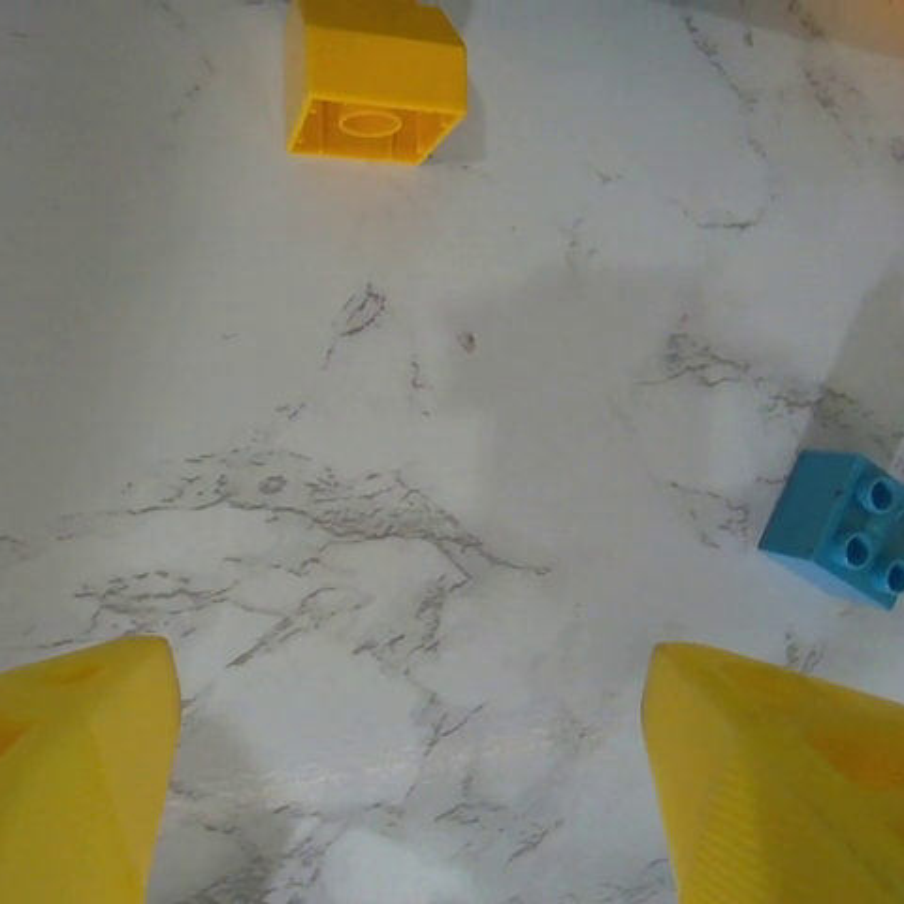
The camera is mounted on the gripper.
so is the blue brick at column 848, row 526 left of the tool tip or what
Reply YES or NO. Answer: NO
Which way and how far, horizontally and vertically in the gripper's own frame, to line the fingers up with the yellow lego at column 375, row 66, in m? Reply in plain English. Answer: Move 0.008 meters left and 0.067 meters up.
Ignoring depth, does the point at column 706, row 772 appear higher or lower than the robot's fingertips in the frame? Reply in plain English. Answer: The point at column 706, row 772 is lower in the frame.
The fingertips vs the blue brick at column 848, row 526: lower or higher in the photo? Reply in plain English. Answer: The fingertips are lower in the photo.
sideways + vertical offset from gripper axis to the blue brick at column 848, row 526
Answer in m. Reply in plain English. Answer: Move the gripper 0.113 meters right and 0.038 meters down.
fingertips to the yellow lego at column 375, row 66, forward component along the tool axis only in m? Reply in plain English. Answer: About 0.086 meters, forward only.
